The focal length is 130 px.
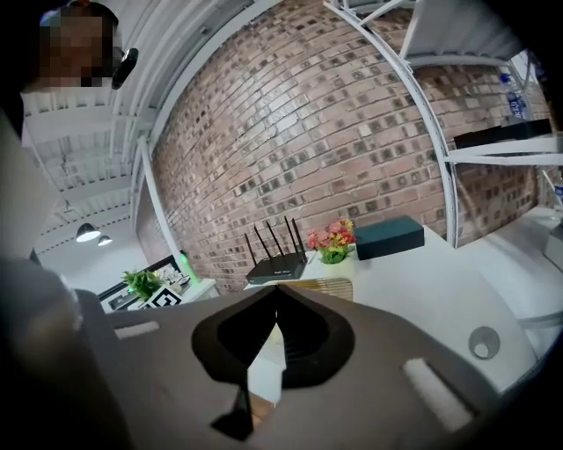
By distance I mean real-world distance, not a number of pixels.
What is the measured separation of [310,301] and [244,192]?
0.737 meters

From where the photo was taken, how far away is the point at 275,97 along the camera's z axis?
496mm

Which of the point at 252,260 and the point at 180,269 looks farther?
the point at 180,269

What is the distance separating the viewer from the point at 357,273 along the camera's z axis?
369 mm

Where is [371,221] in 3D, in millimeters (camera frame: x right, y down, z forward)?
(380, 1, 501)

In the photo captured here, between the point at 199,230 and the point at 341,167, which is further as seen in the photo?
the point at 199,230

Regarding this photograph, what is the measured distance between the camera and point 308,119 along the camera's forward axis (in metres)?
0.482

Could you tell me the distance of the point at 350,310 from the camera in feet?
0.204

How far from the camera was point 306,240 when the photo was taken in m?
0.662

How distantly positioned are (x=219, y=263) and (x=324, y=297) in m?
1.199

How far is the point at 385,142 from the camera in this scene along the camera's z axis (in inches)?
15.21

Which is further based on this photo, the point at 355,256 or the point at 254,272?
the point at 254,272

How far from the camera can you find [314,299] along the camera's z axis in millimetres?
79

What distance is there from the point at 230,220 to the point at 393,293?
0.889 m

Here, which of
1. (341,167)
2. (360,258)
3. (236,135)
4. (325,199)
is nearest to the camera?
(360,258)

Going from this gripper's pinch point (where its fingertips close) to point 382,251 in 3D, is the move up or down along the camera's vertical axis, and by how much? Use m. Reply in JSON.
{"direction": "down", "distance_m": 0.048}

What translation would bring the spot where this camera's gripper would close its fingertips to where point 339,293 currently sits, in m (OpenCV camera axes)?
(0.109, 0.074, 0.099)

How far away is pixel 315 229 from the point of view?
0.625 m

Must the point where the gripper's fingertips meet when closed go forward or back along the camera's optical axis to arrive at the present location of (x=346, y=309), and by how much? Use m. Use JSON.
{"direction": "back", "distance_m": 0.043}

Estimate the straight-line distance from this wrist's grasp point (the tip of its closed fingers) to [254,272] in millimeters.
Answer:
509

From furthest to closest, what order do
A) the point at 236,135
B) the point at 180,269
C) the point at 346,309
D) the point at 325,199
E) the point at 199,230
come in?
1. the point at 180,269
2. the point at 199,230
3. the point at 236,135
4. the point at 325,199
5. the point at 346,309

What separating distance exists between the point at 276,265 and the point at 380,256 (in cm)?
40.6

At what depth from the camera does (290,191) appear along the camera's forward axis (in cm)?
62.1

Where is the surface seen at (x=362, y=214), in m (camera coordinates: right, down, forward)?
(0.341, -0.029, 0.510)

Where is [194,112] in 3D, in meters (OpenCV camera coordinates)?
(-0.652, -0.823, 0.716)

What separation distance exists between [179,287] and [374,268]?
106.4 centimetres

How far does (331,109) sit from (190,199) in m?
1.175
